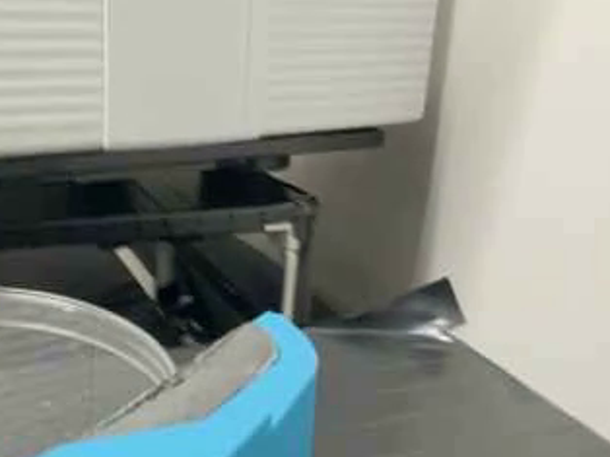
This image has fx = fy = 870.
Looking at the spot at pixel <377, 352> and the spot at pixel <127, 281>, the camera sits closer to the spot at pixel <377, 352>.
From where the picture was taken, the spot at pixel <476, 45> is about 0.479 metres away.
The spot at pixel <500, 300> lies at roughly 0.495 metres from the camera.
Looking at the spot at pixel <441, 267> and the spot at pixel <204, 49>, the camera sits closer to the spot at pixel <204, 49>.
From the lens, the spot at pixel <389, 218> is about 0.572 metres away.
